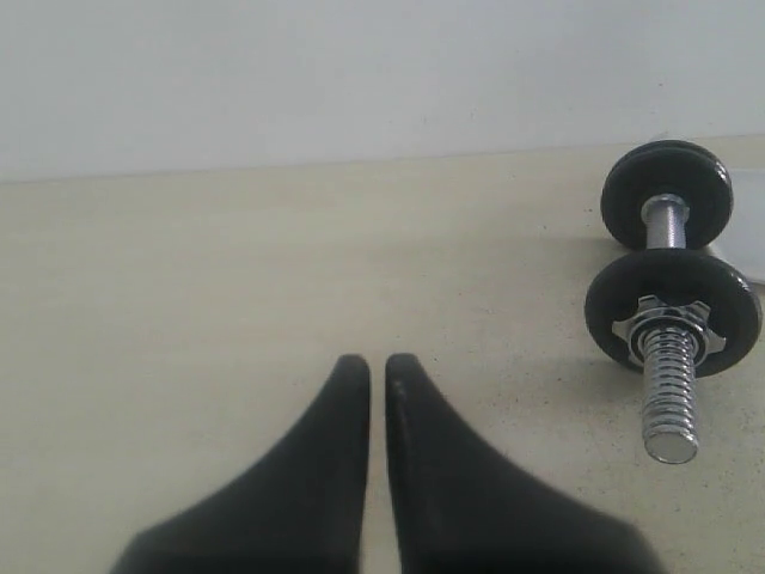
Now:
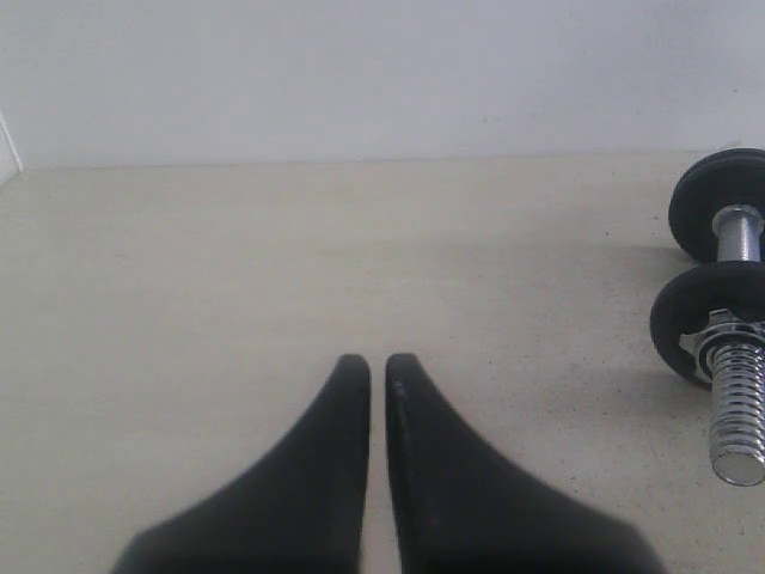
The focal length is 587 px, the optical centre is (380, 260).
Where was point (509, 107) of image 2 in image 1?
[447, 105]
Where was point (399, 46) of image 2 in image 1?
[335, 46]
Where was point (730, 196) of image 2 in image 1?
[658, 186]
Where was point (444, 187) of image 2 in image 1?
[386, 186]
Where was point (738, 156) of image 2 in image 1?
[664, 147]
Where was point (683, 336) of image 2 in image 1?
[615, 323]
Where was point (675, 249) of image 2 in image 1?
[607, 239]
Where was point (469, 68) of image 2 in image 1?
[405, 68]
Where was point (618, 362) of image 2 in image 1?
[558, 351]
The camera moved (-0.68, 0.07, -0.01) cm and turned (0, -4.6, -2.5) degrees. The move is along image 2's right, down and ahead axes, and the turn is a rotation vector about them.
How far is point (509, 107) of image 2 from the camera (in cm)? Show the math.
Match in image 1: (447, 105)
Lens distortion: small
Corrected for the turn = (447, 105) rotated by (0, 4.6, 2.5) degrees = (502, 107)
Shift in x = 502 - 509 = -7 px, too small to triangulate
Depth ~ 62.3 cm
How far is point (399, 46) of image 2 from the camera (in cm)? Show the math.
Match in image 1: (335, 46)
Lens distortion: small
Corrected for the turn = (335, 46) rotated by (0, 4.6, 2.5) degrees = (392, 46)
Shift in x = 392 - 399 = -7 px, too small to triangulate
Depth ~ 59.2 cm
